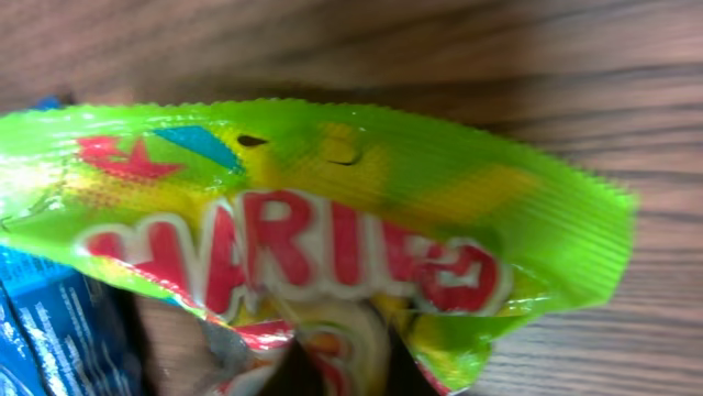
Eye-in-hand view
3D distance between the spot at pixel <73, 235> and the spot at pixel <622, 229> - 127 mm
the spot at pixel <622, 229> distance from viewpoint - 83 mm
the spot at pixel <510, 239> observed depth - 81 mm
